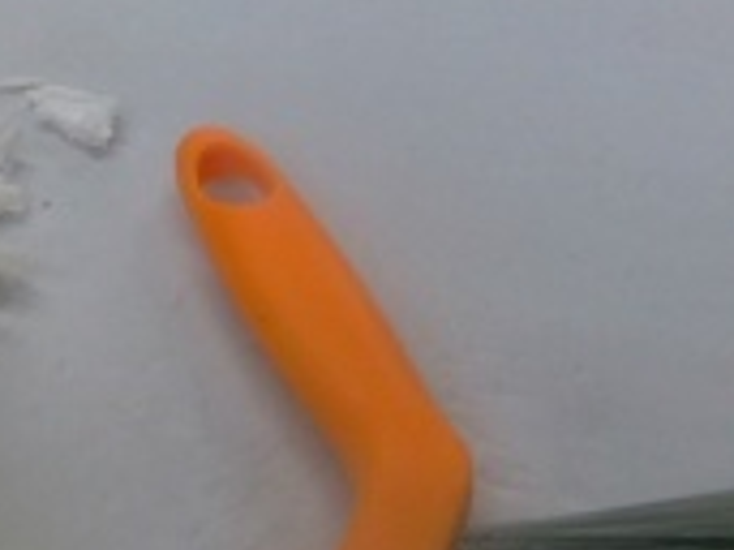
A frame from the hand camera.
When pixel (547, 135) and pixel (199, 15) are compared by camera distance, the farther is pixel (199, 15).
Pixel (547, 135) lies at a distance from pixel (199, 15) of about 117 millimeters.
From the viewpoint of this photo, pixel (671, 406) is 184 millimeters away.
Looking at pixel (191, 131) and pixel (521, 62), the one further back is pixel (521, 62).
The Euclidean distance from pixel (585, 457) to pixel (671, 406) measures 21 millimeters.
Along the camera's viewing axis, pixel (585, 457) is 175 millimeters out.
